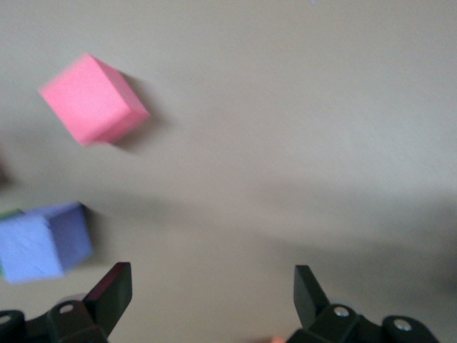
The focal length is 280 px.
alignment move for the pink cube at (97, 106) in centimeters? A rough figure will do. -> Left by 11 centimetres, up by 12 centimetres
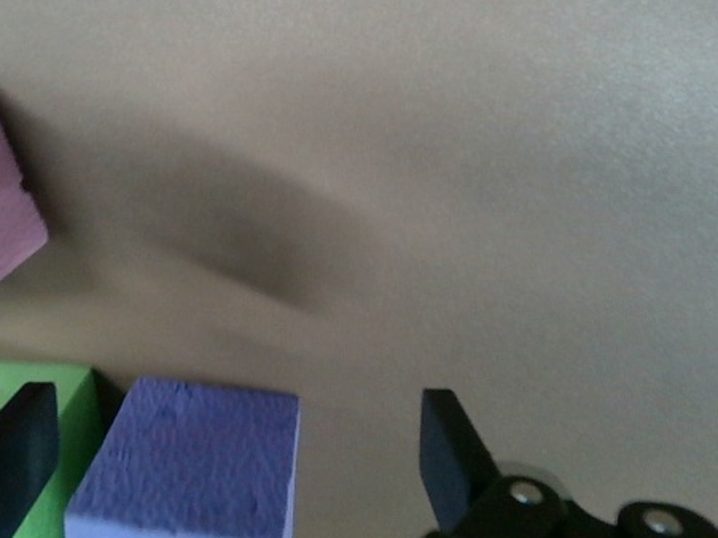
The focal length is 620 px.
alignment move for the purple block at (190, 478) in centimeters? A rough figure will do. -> Left by 2 centimetres, down by 2 centimetres
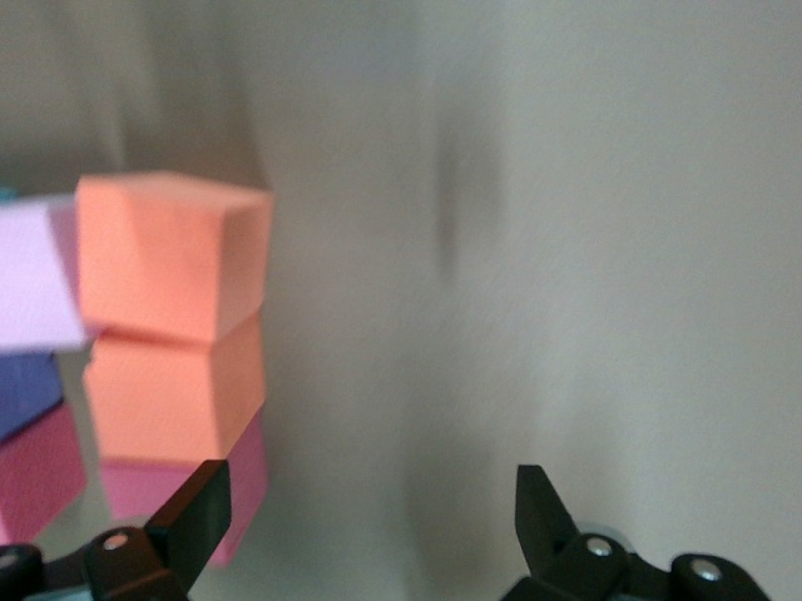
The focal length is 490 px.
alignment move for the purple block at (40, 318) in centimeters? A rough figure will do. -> Left by 15 centimetres, up by 5 centimetres
